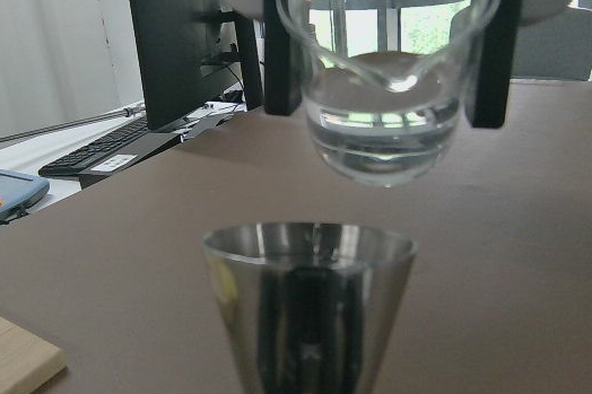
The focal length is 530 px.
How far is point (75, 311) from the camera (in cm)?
48.7
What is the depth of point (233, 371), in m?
0.392
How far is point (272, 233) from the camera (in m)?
0.132
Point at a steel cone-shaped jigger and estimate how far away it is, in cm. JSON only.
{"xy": [307, 292], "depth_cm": 9.6}
